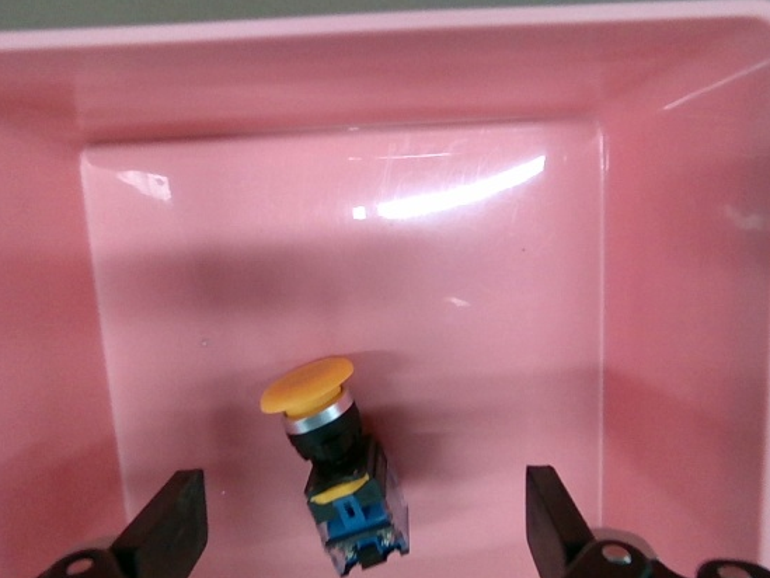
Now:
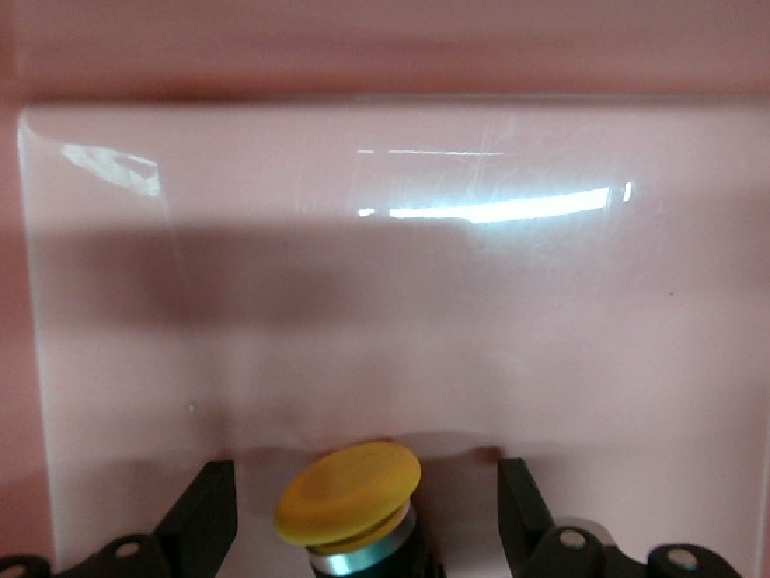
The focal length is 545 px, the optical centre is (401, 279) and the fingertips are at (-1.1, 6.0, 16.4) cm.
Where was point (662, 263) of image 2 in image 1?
[515, 229]
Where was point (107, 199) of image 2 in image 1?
[142, 209]
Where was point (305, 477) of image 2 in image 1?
[280, 380]
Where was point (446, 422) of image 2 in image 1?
[376, 346]
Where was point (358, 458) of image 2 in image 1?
[314, 366]
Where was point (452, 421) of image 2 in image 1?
[379, 344]
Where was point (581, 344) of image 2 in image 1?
[463, 287]
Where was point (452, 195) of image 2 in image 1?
[370, 191]
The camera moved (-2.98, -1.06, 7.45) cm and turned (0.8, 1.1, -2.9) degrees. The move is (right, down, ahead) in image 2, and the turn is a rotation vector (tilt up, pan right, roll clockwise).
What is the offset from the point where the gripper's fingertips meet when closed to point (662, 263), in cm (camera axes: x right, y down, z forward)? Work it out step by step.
Match in image 1: (515, 229)
Lens distortion: small
Without the rotation = (515, 229) rotated by (-0.8, -1.1, 2.9) degrees = (506, 242)
Parallax in x = 506 − 662 = -156 px
Pixels from centre = 506 − 401 = 105 px
Depth = (focal length × move right − pixels from centre × move ahead) ÷ parallax = (545 × (-2.98) − 105 × 7.45) ÷ (-156) = (-1624.1 − 782.25) ÷ (-156) = -2406.35 ÷ (-156) = 15.4 cm
Right of the camera = (x − centre x) × depth ÷ focal length = (662 − 401) × 15.4 ÷ 545 = 7.4 cm
Down from the camera = (y − centre y) × depth ÷ focal length = (263 − 279) × 15.4 ÷ 545 = -0.5 cm
Offset = (right, down, depth) − fingertips = (7.4, -0.5, 15.4) − (-1.1, 6.0, 16.4) = (8.5, -6.5, -1.0) cm
Between the fingers? no
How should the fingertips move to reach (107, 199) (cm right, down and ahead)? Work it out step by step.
Match in image 1: (142, 209)
Lens distortion: small
Without the rotation = (142, 209) rotated by (-0.8, -1.1, 2.9) degrees = (133, 203)
Parallax in x = 133 − 107 = 26 px
Pixels from centre = 133 − 401 = -268 px
Depth = (focal length × move right − pixels from centre × move ahead) ÷ parallax = (545 × (-2.98) − (-268) × 7.45) ÷ 26 = (-1624.1 − (-1996.6)) ÷ 26 = 372.5 ÷ 26 = 14.3 cm
Right of the camera = (x − centre x) × depth ÷ focal length = (107 − 401) × 14.3 ÷ 545 = -7.7 cm
Down from the camera = (y − centre y) × depth ÷ focal length = (199 − 279) × 14.3 ÷ 545 = -2.1 cm
Offset = (right, down, depth) − fingertips = (-7.7, -2.1, 14.3) − (-1.1, 6.0, 16.4) = (-6.6, -8.1, -2.1) cm
Between the fingers? no
